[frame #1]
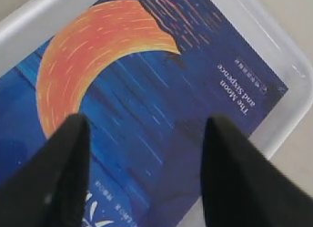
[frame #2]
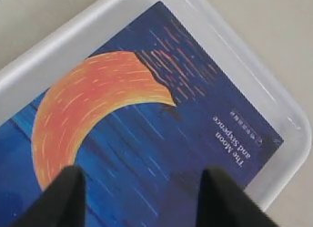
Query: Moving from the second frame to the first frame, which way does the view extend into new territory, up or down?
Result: Down
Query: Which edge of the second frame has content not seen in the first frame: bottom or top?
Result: Top
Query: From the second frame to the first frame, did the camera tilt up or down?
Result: Down
